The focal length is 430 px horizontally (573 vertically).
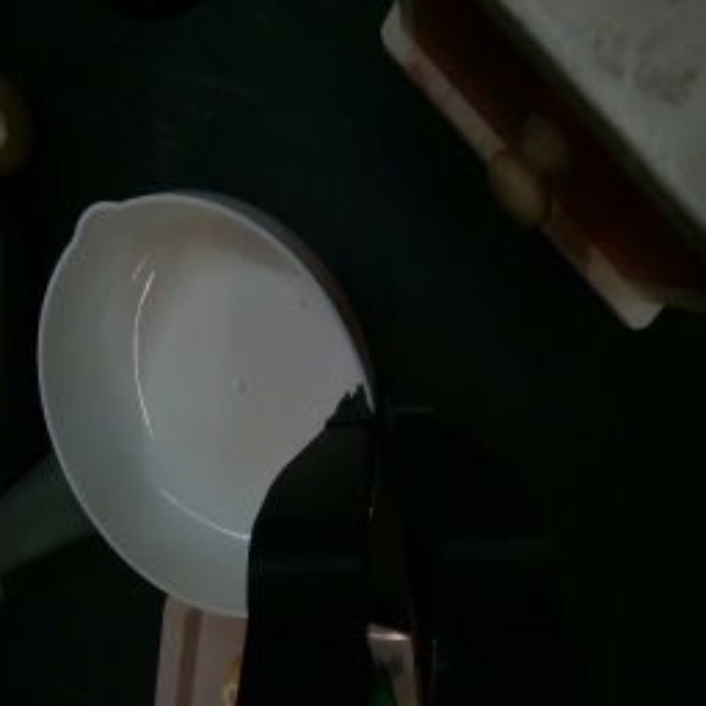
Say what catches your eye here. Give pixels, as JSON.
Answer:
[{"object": "drawer", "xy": [566, 125]}, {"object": "pan", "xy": [199, 390]}]

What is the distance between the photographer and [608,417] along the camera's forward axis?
20.7cm

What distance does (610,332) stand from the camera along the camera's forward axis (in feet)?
0.662

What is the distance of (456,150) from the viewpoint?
0.203 m

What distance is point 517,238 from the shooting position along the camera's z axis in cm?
20.4

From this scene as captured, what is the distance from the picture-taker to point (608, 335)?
202 mm

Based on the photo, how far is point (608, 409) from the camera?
20.7cm

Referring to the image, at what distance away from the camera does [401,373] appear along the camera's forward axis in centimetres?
22.2
